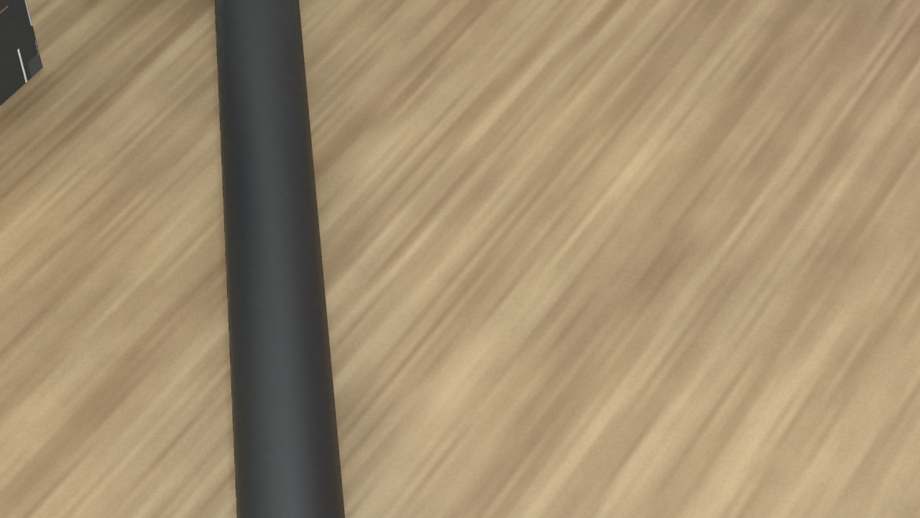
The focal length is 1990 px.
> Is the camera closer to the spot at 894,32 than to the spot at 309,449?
No
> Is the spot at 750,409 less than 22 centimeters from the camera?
No
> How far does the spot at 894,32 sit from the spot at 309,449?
Just about 23.7 centimeters.
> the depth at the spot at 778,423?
Its depth is about 49.3 centimeters.
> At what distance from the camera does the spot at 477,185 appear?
About 55.4 centimeters.
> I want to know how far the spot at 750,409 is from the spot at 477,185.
Around 10.6 centimeters.
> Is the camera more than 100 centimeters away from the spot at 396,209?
No
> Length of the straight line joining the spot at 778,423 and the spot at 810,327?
Looks like 3.3 centimeters.
